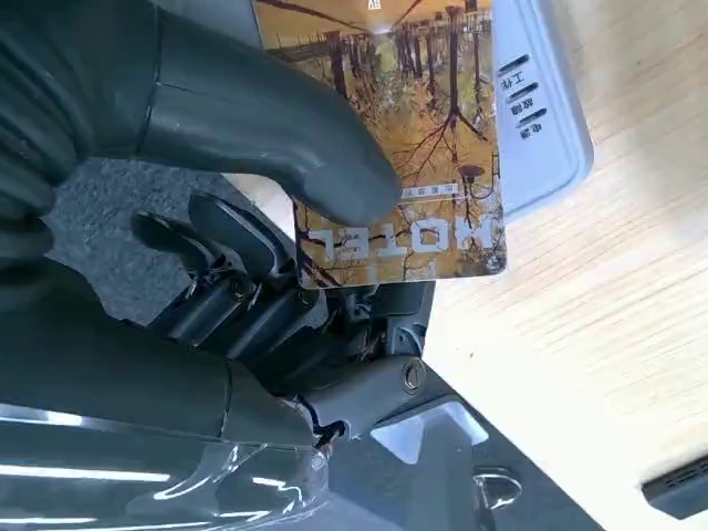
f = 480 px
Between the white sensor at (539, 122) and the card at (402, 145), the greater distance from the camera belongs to the white sensor.
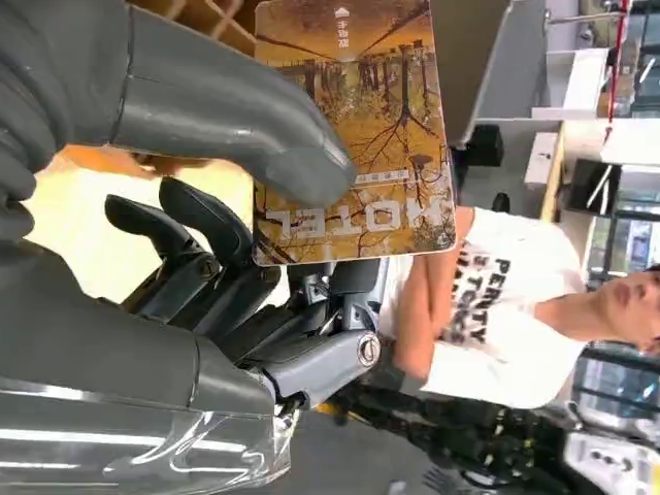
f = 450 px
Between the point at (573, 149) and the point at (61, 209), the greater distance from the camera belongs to the point at (573, 149).
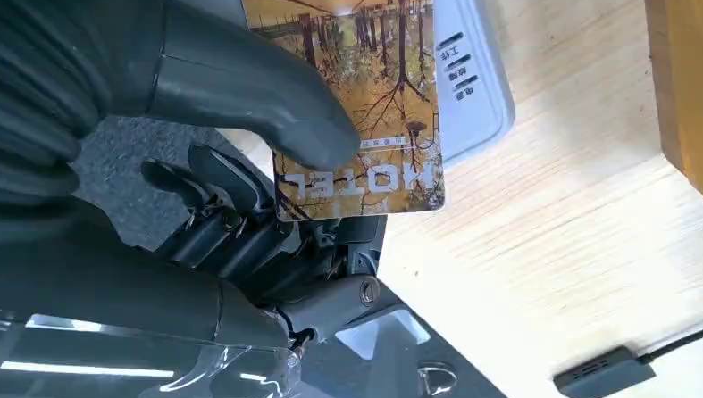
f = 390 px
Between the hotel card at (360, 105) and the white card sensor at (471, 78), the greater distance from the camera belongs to the white card sensor.
